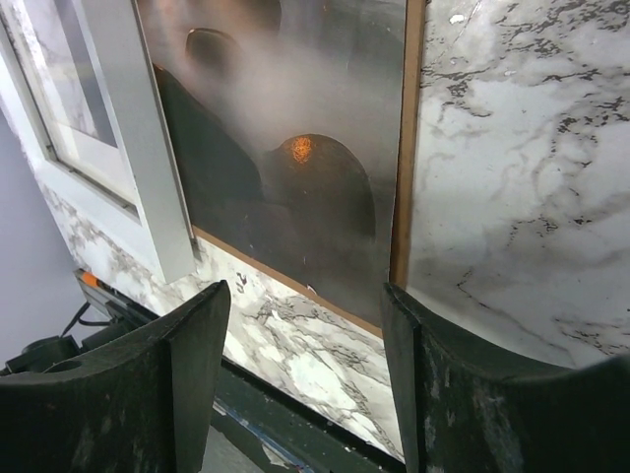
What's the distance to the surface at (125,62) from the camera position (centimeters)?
Estimated at 20.7 centimeters.
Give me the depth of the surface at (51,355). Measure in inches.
Roughly 18.3 inches from the viewpoint.
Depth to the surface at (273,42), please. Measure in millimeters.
It's 147 millimeters away.
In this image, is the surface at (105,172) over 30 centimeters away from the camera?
yes
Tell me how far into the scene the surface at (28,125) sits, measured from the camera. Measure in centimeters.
44.6 centimeters, roughly.
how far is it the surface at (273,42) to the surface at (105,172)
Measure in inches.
Around 11.0 inches.
